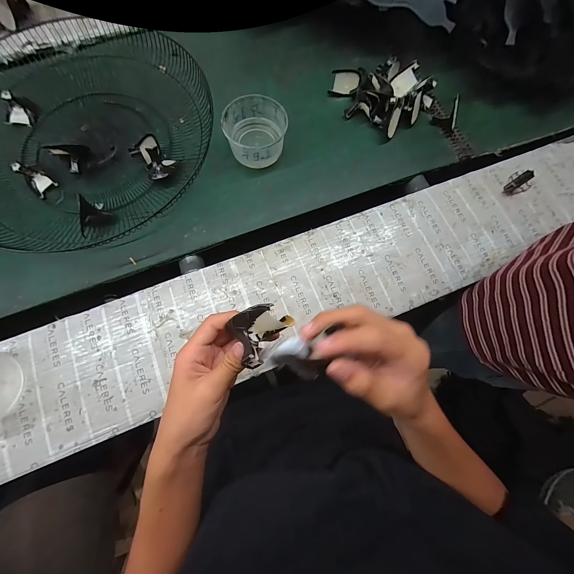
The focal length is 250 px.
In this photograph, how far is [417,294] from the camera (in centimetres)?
44.2

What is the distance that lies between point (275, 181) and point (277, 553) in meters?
0.524

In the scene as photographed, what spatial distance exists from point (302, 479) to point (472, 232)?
0.496 m

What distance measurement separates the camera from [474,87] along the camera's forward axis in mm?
640

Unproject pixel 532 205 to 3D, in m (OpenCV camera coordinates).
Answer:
(0.483, -0.161, 0.500)

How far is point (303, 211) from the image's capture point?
49.6cm

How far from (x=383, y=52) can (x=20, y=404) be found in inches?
40.08

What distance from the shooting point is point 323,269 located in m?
0.444

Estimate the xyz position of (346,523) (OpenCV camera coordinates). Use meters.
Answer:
(0.056, 0.224, 0.241)

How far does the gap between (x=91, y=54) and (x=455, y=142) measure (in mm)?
827

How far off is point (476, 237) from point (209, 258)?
503mm

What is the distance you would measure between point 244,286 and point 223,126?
0.299 m

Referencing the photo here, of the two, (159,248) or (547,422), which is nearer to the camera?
(159,248)

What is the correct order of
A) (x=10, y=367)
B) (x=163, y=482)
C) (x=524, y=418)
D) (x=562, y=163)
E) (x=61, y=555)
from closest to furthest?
(x=163, y=482) → (x=10, y=367) → (x=61, y=555) → (x=562, y=163) → (x=524, y=418)

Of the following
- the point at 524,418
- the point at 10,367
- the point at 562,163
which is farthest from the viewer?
the point at 524,418

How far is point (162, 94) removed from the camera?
1.752ft

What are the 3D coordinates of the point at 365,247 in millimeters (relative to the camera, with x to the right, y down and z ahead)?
(141, -71, 457)

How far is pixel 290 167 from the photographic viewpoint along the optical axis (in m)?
0.511

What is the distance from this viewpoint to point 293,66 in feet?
1.853

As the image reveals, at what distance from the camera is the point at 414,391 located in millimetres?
204

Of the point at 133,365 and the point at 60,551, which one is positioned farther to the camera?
the point at 60,551

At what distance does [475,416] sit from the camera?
3.466 ft

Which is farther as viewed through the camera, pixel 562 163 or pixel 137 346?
pixel 562 163
